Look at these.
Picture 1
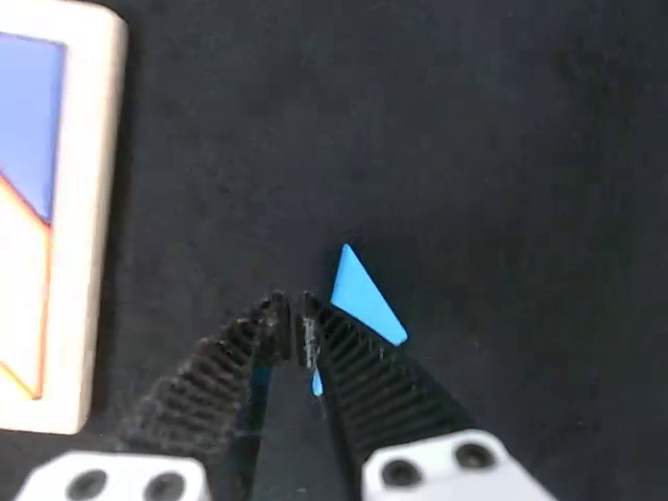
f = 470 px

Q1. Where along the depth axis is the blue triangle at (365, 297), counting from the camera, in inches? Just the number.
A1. 5.7

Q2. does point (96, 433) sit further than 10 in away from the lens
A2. no

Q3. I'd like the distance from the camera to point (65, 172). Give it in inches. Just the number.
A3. 5.3

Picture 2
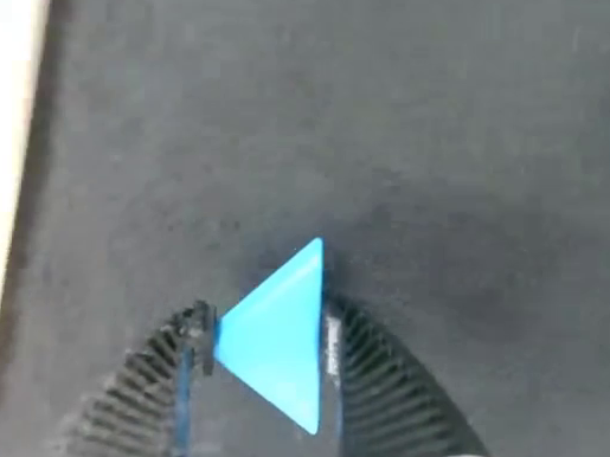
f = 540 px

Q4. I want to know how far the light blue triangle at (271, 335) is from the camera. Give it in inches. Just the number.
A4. 4.9

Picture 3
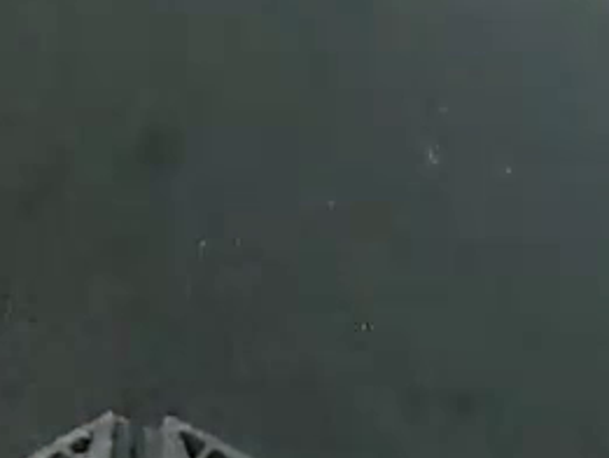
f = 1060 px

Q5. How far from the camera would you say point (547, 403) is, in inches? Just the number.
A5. 10.8

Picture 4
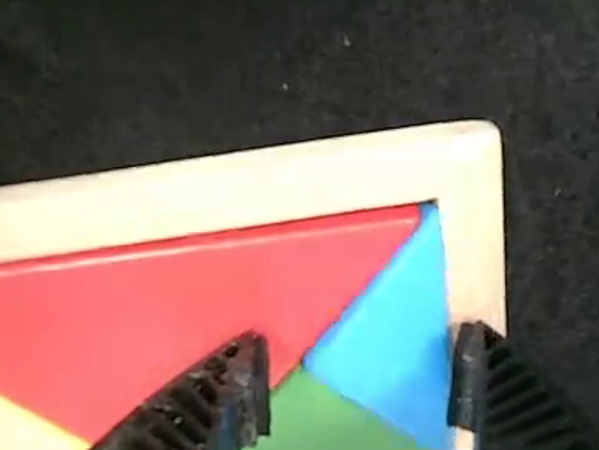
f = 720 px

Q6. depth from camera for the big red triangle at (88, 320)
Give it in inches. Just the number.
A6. 5.1

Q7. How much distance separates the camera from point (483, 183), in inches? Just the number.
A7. 4.8

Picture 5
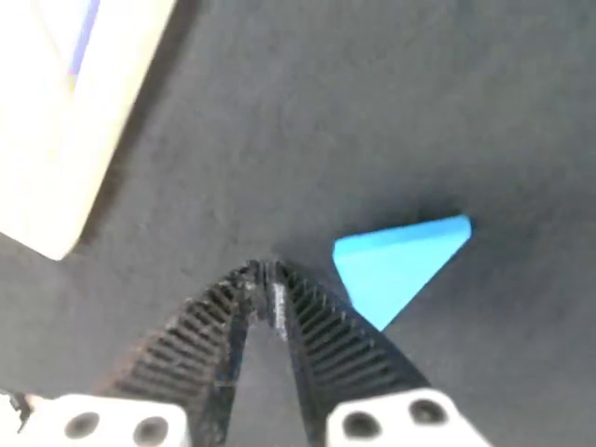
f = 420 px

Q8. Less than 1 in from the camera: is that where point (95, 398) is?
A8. no

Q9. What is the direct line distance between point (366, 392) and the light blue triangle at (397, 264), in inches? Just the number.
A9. 1.6

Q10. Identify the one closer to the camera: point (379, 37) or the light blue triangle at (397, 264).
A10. point (379, 37)

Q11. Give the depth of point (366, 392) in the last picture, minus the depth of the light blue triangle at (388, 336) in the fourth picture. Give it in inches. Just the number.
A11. -1.9

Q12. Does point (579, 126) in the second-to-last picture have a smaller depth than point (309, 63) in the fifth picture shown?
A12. no

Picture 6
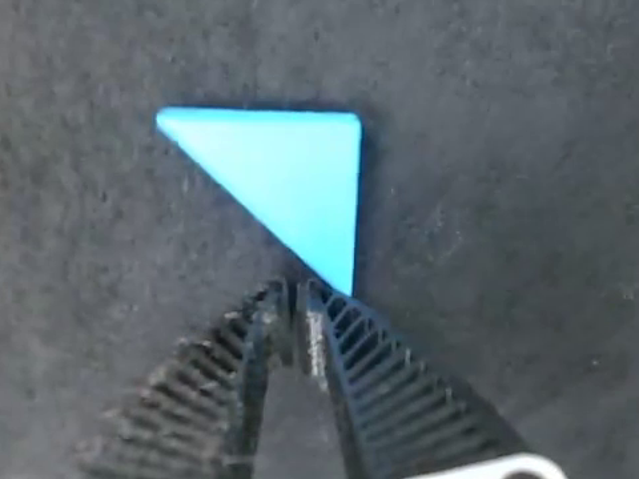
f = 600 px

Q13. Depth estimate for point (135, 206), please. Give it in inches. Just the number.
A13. 4.6

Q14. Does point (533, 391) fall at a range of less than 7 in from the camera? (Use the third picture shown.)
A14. no

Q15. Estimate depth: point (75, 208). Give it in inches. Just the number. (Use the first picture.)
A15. 5.4

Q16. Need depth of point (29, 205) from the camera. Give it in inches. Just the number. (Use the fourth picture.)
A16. 4.8

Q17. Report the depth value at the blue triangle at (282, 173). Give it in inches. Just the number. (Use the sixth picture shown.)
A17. 4.4

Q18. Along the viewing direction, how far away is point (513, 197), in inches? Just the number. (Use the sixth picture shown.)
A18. 4.6

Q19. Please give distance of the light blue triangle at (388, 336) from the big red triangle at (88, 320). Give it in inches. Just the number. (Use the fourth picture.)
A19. 2.1

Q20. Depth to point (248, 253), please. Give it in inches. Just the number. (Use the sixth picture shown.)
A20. 4.7

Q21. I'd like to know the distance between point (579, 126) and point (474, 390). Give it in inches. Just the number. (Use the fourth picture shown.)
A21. 1.9

